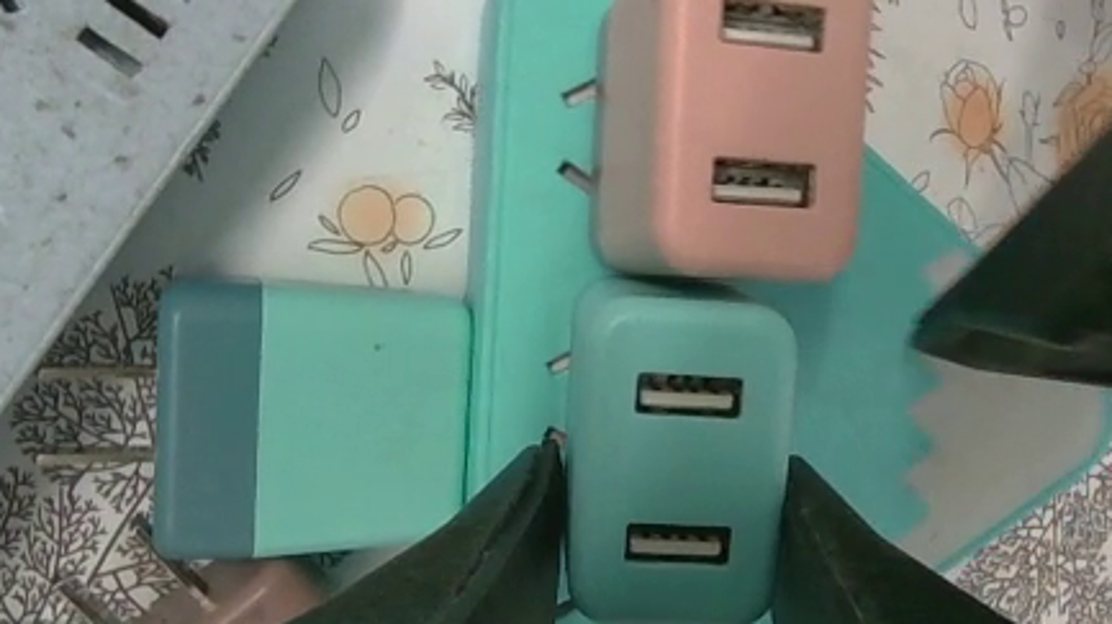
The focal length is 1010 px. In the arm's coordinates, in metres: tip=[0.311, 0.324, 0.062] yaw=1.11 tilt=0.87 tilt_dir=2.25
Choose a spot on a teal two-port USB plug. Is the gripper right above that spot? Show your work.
Teal two-port USB plug: at (676, 466)
Going straight down, the gripper lands at: (663, 475)
Gap right in the picture ≈ -0.009 m
Gap up in the picture ≈ 0.007 m
Picture right, in the arm's axes = (cos(yaw), sin(yaw)) = (cos(1.11), sin(1.11)) = (0.445, 0.896)
Picture up, in the arm's axes = (-sin(yaw), cos(yaw)) = (-0.896, 0.445)
Move = gap right × picture right + gap up × picture up = -0.009 × (0.445, 0.896) + 0.007 × (-0.896, 0.445) = (-0.010, -0.005) m
Target = tip + move = (0.311, 0.324) + (-0.010, -0.005) = (0.301, 0.319) m
Distance to move = √((-0.010)² + (-0.005)²) = 0.011 m
Lined up (within 0.02 m)? 0.011 < 0.02, so yes
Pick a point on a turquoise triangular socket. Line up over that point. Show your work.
Turquoise triangular socket: at (522, 222)
Going straight down, the gripper lands at: (663, 475)
Gap right in the picture ≈ -0.016 m
Gap up in the picture ≈ 0.038 m
Picture right, in the arm's axes = (cos(yaw), sin(yaw)) = (cos(1.11), sin(1.11)) = (0.445, 0.896)
Picture up, in the arm's axes = (-sin(yaw), cos(yaw)) = (-0.896, 0.445)
Move = gap right × picture right + gap up × picture up = -0.016 × (0.445, 0.896) + 0.038 × (-0.896, 0.445) = (-0.041, 0.003) m
Target = tip + move = (0.311, 0.324) + (-0.041, 0.003) = (0.270, 0.327) m
Distance to move = √((-0.041)² + 0.003²) = 0.041 m
Lined up before moving (within 0.02 m)? 0.041 ≥ 0.02, so no
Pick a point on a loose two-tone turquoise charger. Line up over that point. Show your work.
Loose two-tone turquoise charger: at (324, 414)
Going straight down, the gripper lands at: (663, 475)
Gap right in the picture ≈ -0.044 m
Gap up in the picture ≈ 0.008 m
Picture right, in the arm's axes = (cos(yaw), sin(yaw)) = (cos(1.11), sin(1.11)) = (0.445, 0.896)
Picture up, in the arm's axes = (-sin(yaw), cos(yaw)) = (-0.896, 0.445)
Move = gap right × picture right + gap up × picture up = -0.044 × (0.445, 0.896) + 0.008 × (-0.896, 0.445) = (-0.027, -0.036) m
Target = tip + move = (0.311, 0.324) + (-0.027, -0.036) = (0.284, 0.288) m
Distance to move = √((-0.027)² + (-0.036)²) = 0.045 m
Lined up before moving (within 0.02 m)? 0.045 ≥ 0.02, so no
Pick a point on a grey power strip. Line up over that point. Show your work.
Grey power strip: at (29, 68)
Going straight down, the gripper lands at: (663, 475)
Gap right in the picture ≈ -0.080 m
Gap up in the picture ≈ 0.056 m
Picture right, in the arm's axes = (cos(yaw), sin(yaw)) = (cos(1.11), sin(1.11)) = (0.445, 0.896)
Picture up, in the arm's axes = (-sin(yaw), cos(yaw)) = (-0.896, 0.445)
Move = gap right × picture right + gap up × picture up = -0.080 × (0.445, 0.896) + 0.056 × (-0.896, 0.445) = (-0.086, -0.047) m
Target = tip + move = (0.311, 0.324) + (-0.086, -0.047) = (0.225, 0.277) m
Distance to move = √((-0.086)² + (-0.047)²) = 0.098 m
Lined up before moving (within 0.02 m)? 0.098 ≥ 0.02, so no
